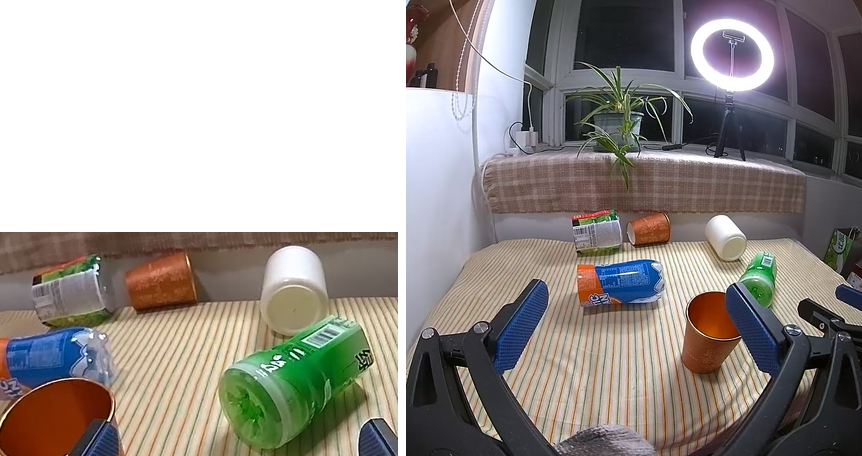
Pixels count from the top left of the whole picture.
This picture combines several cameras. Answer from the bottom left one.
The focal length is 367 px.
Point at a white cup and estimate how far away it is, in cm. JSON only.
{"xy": [294, 291], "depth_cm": 35.1}
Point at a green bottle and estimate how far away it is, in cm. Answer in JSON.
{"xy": [294, 385], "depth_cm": 22.8}
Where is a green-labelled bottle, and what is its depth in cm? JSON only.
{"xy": [70, 289], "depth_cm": 41.6}
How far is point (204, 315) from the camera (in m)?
0.444
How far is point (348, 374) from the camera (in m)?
0.266
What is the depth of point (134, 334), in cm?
41.9
